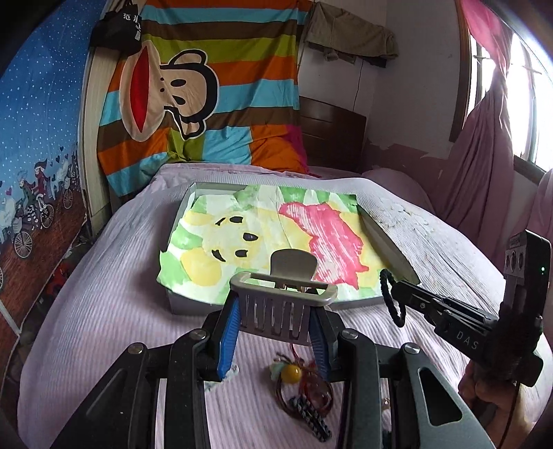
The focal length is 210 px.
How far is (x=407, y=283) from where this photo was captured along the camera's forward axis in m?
0.174

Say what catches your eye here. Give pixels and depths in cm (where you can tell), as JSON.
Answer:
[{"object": "shallow box", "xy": [186, 304], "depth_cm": 18.0}, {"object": "black hair pin", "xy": [311, 414], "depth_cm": 13.5}, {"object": "striped monkey blanket", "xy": [194, 86], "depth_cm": 103.0}, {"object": "pink ribbed sheet", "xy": [103, 311], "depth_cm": 14.6}, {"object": "yellow bead bracelet", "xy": [290, 372]}]

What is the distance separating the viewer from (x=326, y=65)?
123.9 cm

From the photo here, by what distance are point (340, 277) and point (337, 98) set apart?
1.694 meters

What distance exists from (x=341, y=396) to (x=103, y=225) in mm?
1532

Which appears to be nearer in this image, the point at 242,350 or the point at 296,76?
the point at 242,350

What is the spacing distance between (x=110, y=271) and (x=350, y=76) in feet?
6.478

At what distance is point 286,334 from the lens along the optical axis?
10.2 cm

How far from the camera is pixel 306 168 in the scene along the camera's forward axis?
4.022 ft

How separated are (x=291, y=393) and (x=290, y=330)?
10.2cm

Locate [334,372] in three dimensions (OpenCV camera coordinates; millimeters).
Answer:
(21, 45, 61)

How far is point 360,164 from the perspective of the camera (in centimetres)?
168.6

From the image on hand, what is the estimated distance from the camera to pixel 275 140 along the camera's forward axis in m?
1.220

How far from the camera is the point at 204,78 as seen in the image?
1037mm

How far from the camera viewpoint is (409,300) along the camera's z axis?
16.4 cm

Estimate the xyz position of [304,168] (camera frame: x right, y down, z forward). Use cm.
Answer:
(18.6, -43.7, 121.8)

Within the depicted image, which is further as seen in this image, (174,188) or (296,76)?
(296,76)

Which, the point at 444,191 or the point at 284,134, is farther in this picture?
the point at 284,134
